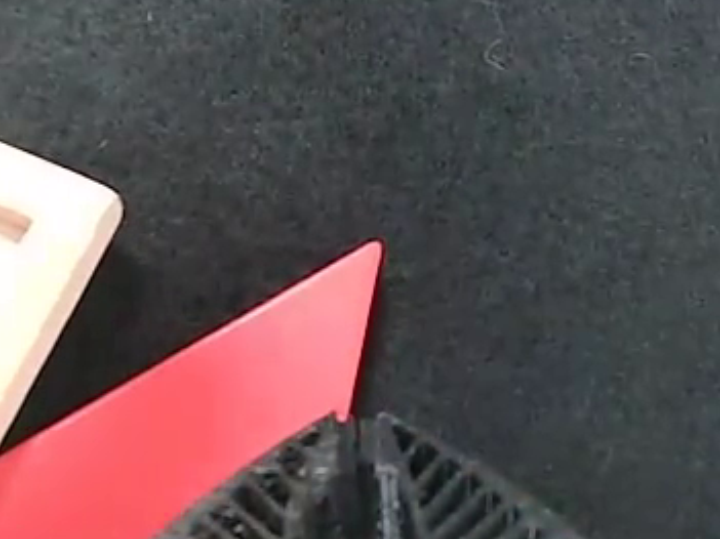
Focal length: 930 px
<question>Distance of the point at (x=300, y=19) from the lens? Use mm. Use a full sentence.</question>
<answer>The point at (x=300, y=19) lies at roughly 188 millimetres from the camera.</answer>
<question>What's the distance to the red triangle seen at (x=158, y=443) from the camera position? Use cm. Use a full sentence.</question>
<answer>Seen from the camera, the red triangle seen at (x=158, y=443) lies at a depth of 15.2 centimetres.</answer>
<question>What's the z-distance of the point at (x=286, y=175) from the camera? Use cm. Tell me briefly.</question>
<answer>The point at (x=286, y=175) sits 17.7 centimetres from the camera.</answer>
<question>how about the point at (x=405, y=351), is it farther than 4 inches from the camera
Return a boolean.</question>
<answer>true</answer>
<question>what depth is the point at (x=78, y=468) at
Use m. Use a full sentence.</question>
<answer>The point at (x=78, y=468) lies at roughly 0.149 metres from the camera.</answer>
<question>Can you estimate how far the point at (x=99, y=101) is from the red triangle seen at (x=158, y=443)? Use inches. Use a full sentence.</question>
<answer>The segment joining the red triangle seen at (x=158, y=443) and the point at (x=99, y=101) has a length of 2.5 inches.</answer>
